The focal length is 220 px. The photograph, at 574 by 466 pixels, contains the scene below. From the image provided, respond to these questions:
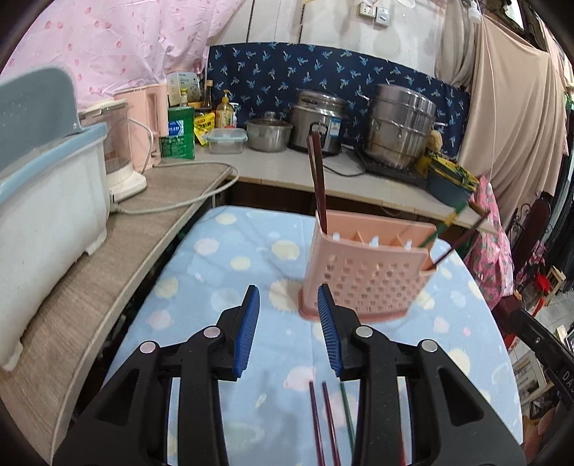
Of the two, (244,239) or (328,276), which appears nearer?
(328,276)

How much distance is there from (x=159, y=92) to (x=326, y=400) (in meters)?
0.704

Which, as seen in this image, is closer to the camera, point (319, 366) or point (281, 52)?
point (319, 366)

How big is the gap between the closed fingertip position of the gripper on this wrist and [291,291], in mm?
221

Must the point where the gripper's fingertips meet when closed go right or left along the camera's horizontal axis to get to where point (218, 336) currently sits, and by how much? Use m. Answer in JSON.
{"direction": "left", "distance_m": 0.025}

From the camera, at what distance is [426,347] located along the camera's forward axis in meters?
0.060

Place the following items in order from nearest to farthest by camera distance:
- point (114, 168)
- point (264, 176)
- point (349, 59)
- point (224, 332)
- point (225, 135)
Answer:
point (224, 332), point (114, 168), point (264, 176), point (225, 135), point (349, 59)

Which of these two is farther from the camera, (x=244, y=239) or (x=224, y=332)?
(x=244, y=239)

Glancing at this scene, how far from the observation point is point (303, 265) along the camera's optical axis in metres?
0.395

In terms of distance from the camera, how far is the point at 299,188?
0.612 m

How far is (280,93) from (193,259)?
3.202 feet

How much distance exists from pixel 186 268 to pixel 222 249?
8.1 cm

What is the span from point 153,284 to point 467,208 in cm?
113.1

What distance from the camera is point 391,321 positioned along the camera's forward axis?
306mm

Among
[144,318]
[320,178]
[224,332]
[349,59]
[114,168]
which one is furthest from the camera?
[349,59]

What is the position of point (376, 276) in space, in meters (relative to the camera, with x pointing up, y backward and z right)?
(-0.053, -0.249, 0.108)

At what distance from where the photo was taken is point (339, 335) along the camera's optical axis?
0.077m

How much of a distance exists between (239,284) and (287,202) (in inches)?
18.32

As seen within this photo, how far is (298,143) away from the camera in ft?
2.801

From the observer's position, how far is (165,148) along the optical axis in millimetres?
587

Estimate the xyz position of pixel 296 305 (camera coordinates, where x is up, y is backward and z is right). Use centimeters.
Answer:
(-11.1, -32.1, 1.4)

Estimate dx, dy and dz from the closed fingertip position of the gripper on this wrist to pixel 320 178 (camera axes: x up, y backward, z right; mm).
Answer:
(92, -100, 35)

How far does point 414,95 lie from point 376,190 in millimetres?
402

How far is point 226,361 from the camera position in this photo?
0.063 m

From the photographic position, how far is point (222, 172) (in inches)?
21.44

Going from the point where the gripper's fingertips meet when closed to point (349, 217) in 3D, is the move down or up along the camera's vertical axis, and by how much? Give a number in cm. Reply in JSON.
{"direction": "up", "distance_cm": 5.4}

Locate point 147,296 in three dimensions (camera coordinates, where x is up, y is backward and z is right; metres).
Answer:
(-0.103, -0.291, -0.224)
